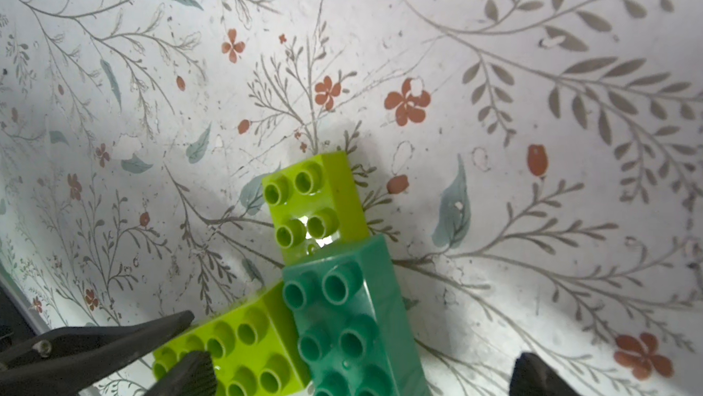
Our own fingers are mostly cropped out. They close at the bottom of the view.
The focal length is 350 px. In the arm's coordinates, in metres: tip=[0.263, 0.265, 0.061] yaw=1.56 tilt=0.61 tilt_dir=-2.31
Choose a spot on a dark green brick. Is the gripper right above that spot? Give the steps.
Dark green brick: pixel (359, 357)
Where the gripper would land: (385, 349)
Gap right in the image ~ -0.007 m
Gap up in the image ~ -0.002 m
Image right, in the arm's axes = (cos(yaw), sin(yaw)) = (cos(1.56), sin(1.56)) = (0.011, 1.000)
Image up, in the arm's axes = (-sin(yaw), cos(yaw)) = (-1.000, 0.011)
Move = gap right * image right + gap up * image up = -0.007 * (0.011, 1.000) + (-0.002) * (-1.000, 0.011) = (0.002, -0.007) m
Goal = tip + move = (0.263, 0.265) + (0.002, -0.007) = (0.265, 0.258) m
Length of the move = sqrt(0.002**2 + (-0.007)**2) = 0.007 m
Lined up (within 0.02 m)? 0.007 < 0.02, so yes
